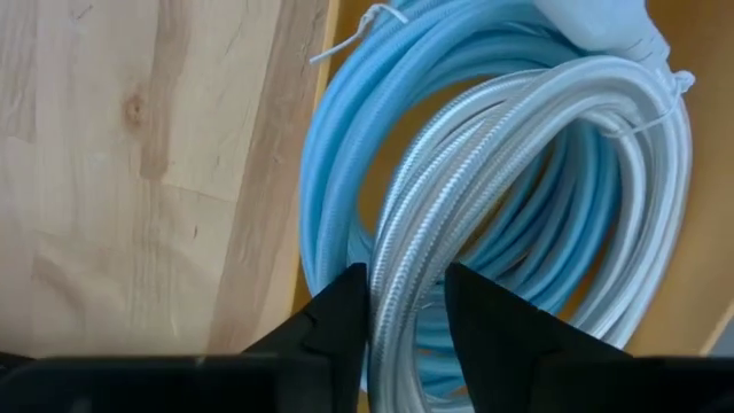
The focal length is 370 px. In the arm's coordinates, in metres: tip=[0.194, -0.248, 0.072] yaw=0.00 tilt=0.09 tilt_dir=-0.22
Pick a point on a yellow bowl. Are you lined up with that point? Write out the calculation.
Yellow bowl: at (333, 34)
Going straight down, the gripper lands at: (404, 275)
Error right in the image ≈ -0.018 m
Error up in the image ≈ 0.070 m
Image right, in the arm's axes = (cos(yaw), sin(yaw)) = (cos(0.00), sin(0.00)) = (1.000, 0.000)
Image up, in the arm's axes = (-sin(yaw), cos(yaw)) = (0.000, 1.000)
Move = error right * image right + error up * image up = -0.018 * (1.000, 0.000) + 0.070 * (0.000, 1.000) = (-0.018, 0.070) m
New position = tip + move = (0.194, -0.248) + (-0.018, 0.070) = (0.176, -0.178) m
Distance to move = sqrt((-0.018)^2 + 0.070^2) = 0.072 m
Lined up (within 0.02 m)? 0.072 >= 0.02, so no
